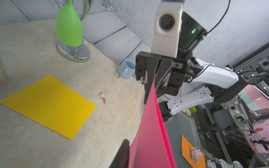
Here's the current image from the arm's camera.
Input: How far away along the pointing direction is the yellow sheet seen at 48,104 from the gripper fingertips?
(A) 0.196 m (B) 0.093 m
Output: A
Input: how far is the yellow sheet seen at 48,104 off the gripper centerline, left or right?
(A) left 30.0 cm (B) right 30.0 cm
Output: A
